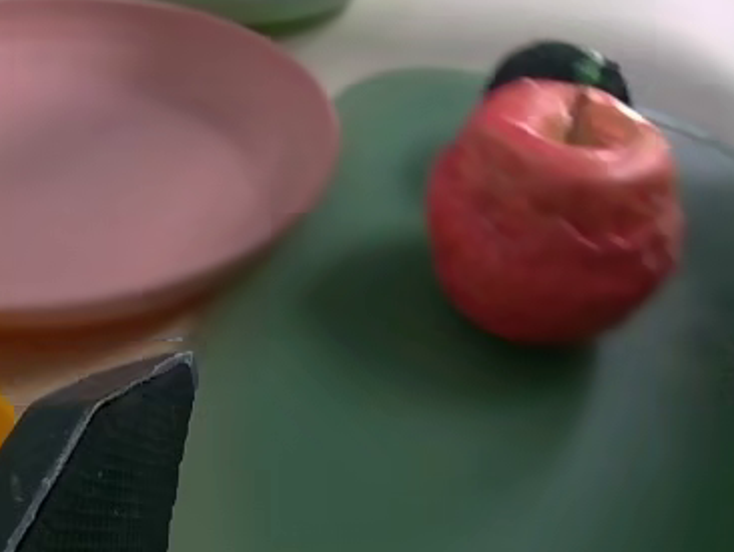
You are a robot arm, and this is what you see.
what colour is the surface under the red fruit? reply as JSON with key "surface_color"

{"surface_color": "green"}

Farther one, pixel (99, 1) or pixel (510, 480)?

Pixel (99, 1) is farther.

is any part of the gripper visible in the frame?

Yes, a dark gripper finger shows at the lower left.

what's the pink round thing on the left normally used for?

Holding or serving food

What depth would a depth sensor at the camera report for the apple at (554, 211)? Use centimetres.

It's about 20 centimeters away.

How far would I have to move to get from the apple at (554, 211) to pixel (305, 388) in a straight line? Use centimetres.

I get 8 centimeters.

